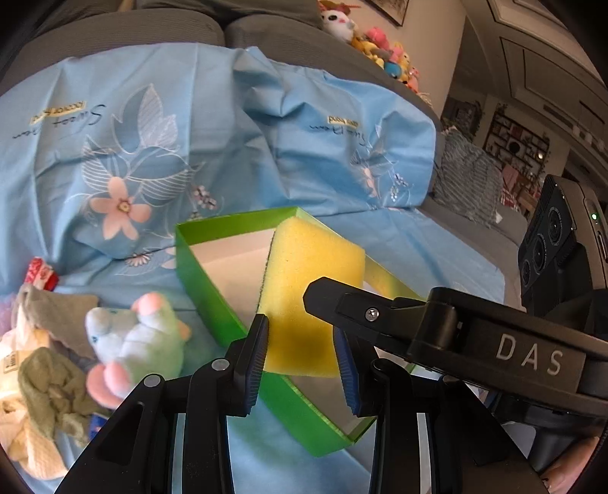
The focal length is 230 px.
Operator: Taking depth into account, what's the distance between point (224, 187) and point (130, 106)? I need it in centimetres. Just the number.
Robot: 20.8
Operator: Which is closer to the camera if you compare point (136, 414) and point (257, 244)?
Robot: point (136, 414)
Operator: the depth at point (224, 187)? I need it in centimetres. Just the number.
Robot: 36.0
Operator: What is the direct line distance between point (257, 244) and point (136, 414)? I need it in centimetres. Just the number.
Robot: 31.3
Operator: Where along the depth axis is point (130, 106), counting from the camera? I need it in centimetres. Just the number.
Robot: 19.8
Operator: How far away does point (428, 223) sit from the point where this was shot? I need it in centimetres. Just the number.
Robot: 64.4
